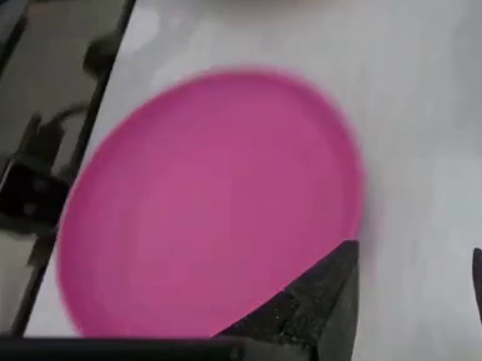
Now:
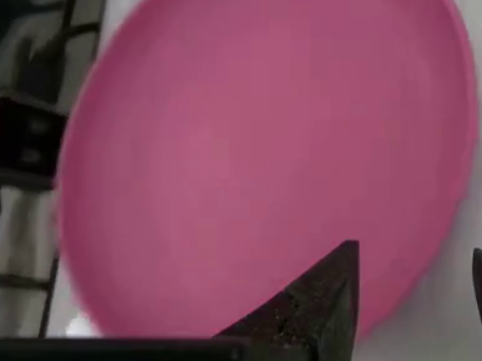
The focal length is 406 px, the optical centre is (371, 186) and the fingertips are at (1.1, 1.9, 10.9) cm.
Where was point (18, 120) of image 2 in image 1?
[25, 180]
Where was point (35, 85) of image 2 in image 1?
[42, 153]
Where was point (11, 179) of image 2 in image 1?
out of view
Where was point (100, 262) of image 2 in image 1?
[85, 290]
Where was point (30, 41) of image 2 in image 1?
[38, 120]
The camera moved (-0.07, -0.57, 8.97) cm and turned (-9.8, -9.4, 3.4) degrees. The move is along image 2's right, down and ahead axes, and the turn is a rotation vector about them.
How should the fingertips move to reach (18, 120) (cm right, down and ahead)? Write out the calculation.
Same point in image 1: (25, 180)
Lens distortion: small
Corrected for the turn = (25, 180) rotated by (9.8, 9.4, -3.4) degrees = (122, 131)
Shift in x = 122 − 18 = 104 px
Pixels from centre = 122 − 371 = -249 px
Depth = (focal length × move right − pixels from centre × move ahead) / shift = (406 × (-0.07) − (-249) × 8.97) / 104 = (-28.42 − (-2233.53)) / 104 = 2205.11 / 104 = 21.2 cm
Right of the camera ≈ -18.7 cm
Down from the camera ≈ -3.5 cm
From the fingertips = (right, down, depth) − fingertips = (-18.7, -3.5, 21.2) − (1.1, 1.9, 10.9) = (-19.8, -5.4, 10.3) cm
Between the fingers? no
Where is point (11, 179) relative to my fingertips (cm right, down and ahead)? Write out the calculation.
Same point in image 1: out of view, so can't triangulate
Estimated depth ≈ 21.2 cm
Right of the camera ≈ -19.1 cm
Down from the camera ≈ -0.4 cm
From the fingertips = (right, down, depth) − fingertips = (-19.1, -0.4, 21.2) − (1.1, 1.9, 10.9) = (-20.2, -2.3, 10.3) cm
Between the fingers? no
